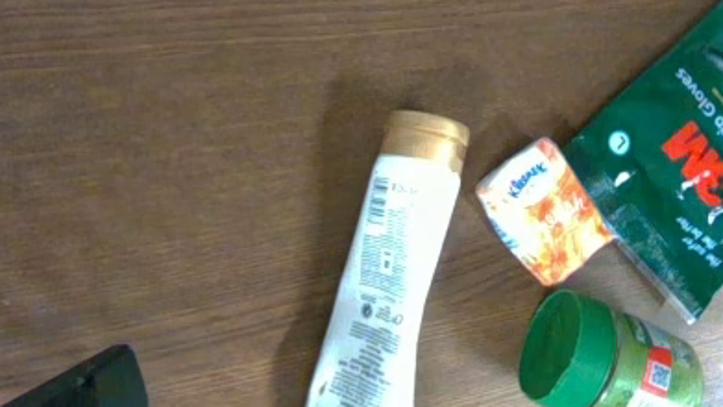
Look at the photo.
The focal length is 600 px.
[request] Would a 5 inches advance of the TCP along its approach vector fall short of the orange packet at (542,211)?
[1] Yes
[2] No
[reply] 1
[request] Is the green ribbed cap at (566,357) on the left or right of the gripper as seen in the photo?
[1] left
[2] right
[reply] 2
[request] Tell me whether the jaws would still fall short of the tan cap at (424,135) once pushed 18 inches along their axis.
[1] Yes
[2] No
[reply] 2
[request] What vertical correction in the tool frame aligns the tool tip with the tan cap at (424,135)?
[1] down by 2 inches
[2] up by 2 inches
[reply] 1
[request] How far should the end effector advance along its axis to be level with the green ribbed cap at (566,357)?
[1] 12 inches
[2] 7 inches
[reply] 2
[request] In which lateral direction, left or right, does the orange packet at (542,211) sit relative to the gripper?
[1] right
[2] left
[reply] 1
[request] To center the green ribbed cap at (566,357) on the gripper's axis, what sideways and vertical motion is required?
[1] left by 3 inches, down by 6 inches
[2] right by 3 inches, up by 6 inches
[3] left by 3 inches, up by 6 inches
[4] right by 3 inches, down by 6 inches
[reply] 4
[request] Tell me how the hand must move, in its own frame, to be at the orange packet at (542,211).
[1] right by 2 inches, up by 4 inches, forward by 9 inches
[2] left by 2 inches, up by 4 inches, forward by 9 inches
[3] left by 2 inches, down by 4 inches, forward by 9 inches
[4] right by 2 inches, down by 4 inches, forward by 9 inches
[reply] 4
